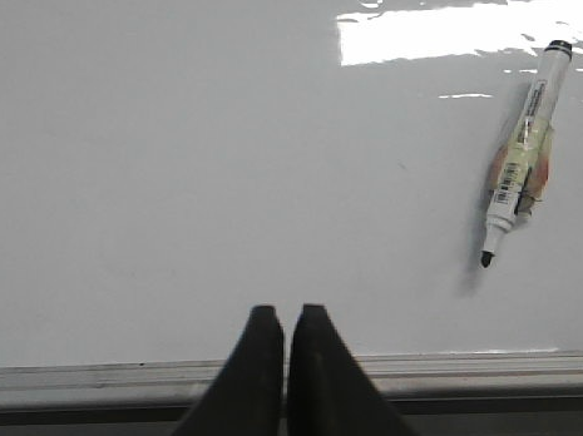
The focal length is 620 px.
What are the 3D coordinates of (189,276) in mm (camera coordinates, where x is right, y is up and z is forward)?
(-54, -31, 332)

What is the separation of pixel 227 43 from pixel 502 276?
0.682 feet

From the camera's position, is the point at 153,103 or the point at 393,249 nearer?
the point at 393,249

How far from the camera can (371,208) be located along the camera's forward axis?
343 mm

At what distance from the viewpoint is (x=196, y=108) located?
359mm

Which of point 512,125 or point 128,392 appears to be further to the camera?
point 512,125

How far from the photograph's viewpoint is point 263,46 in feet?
1.217

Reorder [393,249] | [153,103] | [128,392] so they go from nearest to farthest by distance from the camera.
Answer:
[128,392] < [393,249] < [153,103]

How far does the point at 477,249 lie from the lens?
1.110ft

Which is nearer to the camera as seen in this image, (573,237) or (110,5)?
(573,237)

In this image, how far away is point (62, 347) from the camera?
321mm

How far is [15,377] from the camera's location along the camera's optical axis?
1.038 feet

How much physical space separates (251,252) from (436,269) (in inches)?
3.94

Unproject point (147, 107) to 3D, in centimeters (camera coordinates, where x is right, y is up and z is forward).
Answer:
(-8.5, 6.5, 35.9)

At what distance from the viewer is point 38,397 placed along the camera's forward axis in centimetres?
31.2

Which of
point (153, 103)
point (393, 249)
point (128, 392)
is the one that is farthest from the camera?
point (153, 103)

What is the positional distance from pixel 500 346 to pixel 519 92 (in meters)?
0.148

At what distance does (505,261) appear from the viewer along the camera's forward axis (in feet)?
1.107

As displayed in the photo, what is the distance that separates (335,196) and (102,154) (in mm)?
135

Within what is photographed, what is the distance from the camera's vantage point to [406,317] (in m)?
0.328

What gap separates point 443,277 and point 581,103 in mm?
136

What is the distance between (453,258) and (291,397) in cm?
24.8

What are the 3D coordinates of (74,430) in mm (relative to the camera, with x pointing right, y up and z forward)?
(-107, -104, 315)
